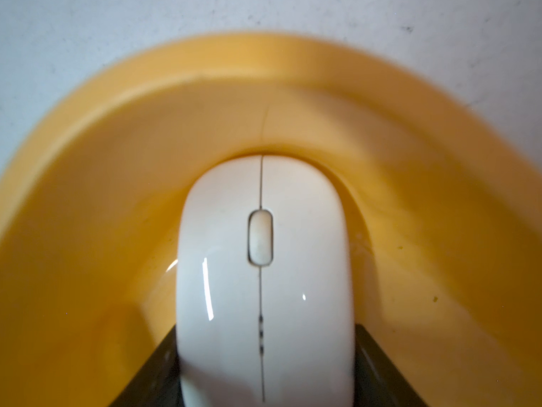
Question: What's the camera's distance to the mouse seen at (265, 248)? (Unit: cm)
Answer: 7.5

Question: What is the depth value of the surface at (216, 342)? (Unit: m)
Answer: 0.072

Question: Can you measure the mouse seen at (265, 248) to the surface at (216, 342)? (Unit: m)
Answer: 0.030

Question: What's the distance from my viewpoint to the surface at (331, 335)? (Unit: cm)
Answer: 7.1

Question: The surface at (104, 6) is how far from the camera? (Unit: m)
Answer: 0.101

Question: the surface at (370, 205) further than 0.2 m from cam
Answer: no

